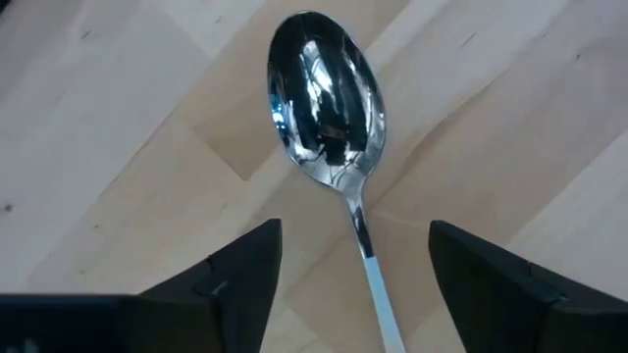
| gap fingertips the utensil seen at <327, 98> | 5 cm. |
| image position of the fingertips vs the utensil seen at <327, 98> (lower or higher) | Lower. |
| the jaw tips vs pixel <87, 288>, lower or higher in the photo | Higher. |
